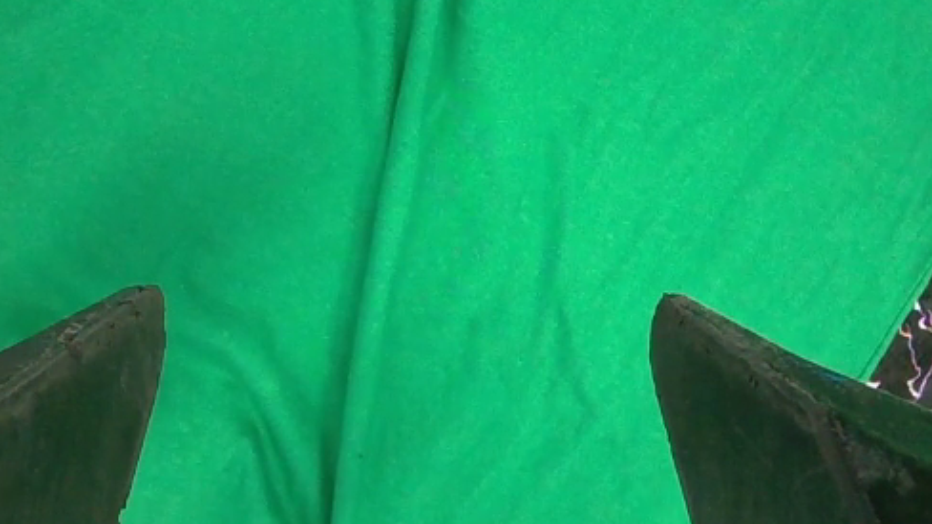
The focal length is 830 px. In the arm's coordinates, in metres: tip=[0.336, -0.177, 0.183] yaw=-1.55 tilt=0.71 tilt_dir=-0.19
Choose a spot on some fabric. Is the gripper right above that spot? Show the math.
Fabric: pixel (451, 43)
Where the gripper would land: (334, 179)
Gap right in the picture ≈ 0.043 m
Gap up in the picture ≈ 0.049 m
Picture right, in the arm's axes = (cos(yaw), sin(yaw)) = (cos(-1.55), sin(-1.55)) = (0.021, -1.000)
Picture up, in the arm's axes = (-sin(yaw), cos(yaw)) = (1.000, 0.021)
Move = gap right × picture right + gap up × picture up = 0.043 × (0.021, -1.000) + 0.049 × (1.000, 0.021) = (0.050, -0.042) m
Goal = tip + move = (0.336, -0.177) + (0.050, -0.042) = (0.386, -0.219) m
Distance to move = √(0.050² + (-0.042)²) = 0.065 m
Lined up (within 0.02 m)? 0.065 ≥ 0.02, so no
